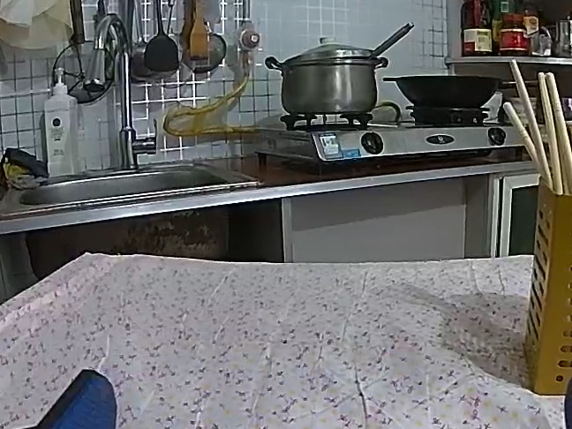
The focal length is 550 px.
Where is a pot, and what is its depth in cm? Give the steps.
Position in the image: (329, 79)
Edge pixels: (339, 45), (355, 113)
Apparent size = √((355 - 339)² + (113 - 45)²) = 70 px
Physical size ≈ 17.3 cm
Depth = focal length · physical size / apparent size = 550 · 17.3 / 70 = 135.9 cm
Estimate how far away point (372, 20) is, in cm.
178.6
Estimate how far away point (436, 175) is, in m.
1.274
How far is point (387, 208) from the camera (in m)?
1.284
